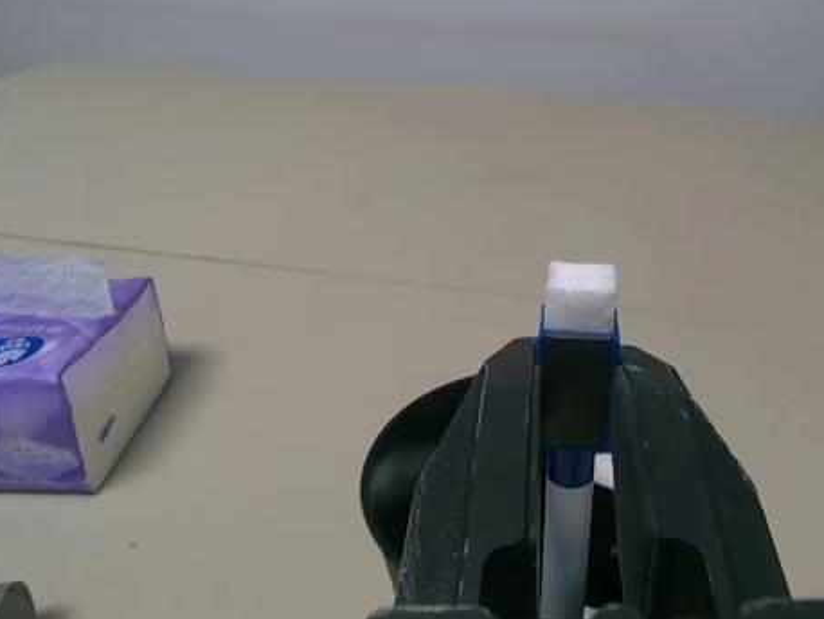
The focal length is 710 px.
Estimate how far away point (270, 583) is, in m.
0.281
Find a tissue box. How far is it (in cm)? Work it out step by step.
Location: (42, 398)
Edges: (51, 319), (51, 490)
Apparent span = 490 − 319 = 171 px
True span ≈ 7.6 cm
Depth = focal length × true span / apparent span = 710 × 7.6 / 171 = 31.6 cm
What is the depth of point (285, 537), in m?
0.302
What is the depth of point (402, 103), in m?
0.987
